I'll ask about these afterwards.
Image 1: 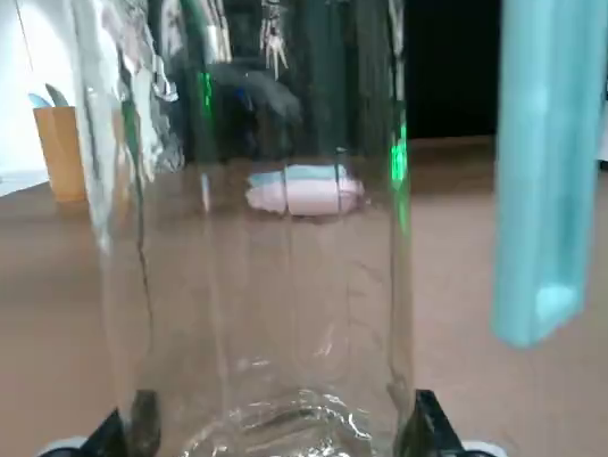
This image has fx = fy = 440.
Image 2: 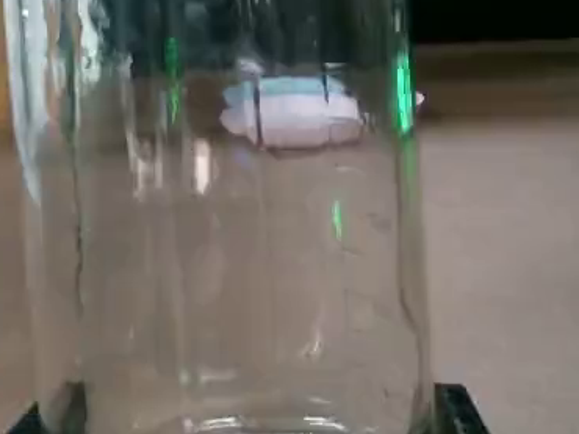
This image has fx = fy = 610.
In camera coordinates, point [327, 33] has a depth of 0.202 m.
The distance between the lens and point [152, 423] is 0.133 m.
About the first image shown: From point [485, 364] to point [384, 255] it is 0.070 m.
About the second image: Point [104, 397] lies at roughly 0.140 m from the camera.
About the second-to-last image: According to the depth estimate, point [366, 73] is 0.196 m from the camera.
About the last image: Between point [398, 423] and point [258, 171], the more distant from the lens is point [258, 171].
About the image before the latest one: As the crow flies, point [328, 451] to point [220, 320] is 0.045 m.
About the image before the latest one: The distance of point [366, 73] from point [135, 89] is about 0.109 m.
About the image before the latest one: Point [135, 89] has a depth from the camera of 0.120 m.
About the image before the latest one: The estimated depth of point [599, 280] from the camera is 0.276 m.
